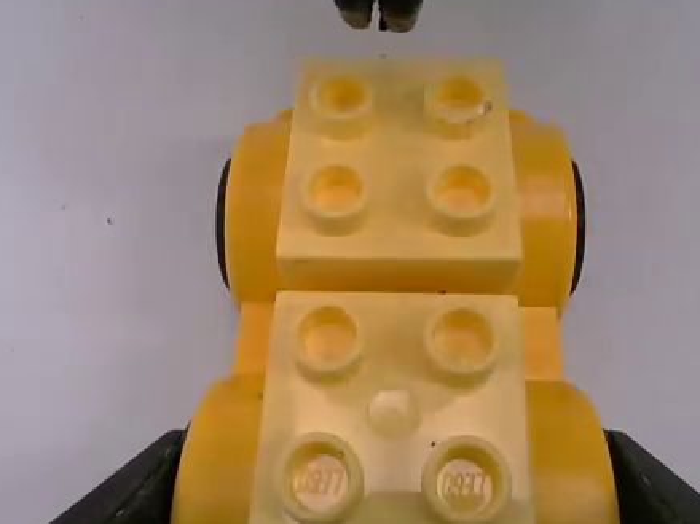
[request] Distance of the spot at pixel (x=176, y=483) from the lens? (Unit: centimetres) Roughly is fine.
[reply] It's roughly 9 centimetres from the lens.
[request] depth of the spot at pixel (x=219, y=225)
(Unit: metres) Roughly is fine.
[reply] It's about 0.11 metres away.
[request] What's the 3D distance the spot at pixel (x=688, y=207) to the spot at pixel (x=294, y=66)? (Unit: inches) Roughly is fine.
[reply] 4 inches
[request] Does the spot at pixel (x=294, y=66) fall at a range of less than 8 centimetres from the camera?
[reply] no
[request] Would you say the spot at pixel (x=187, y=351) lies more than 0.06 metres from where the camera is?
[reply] yes
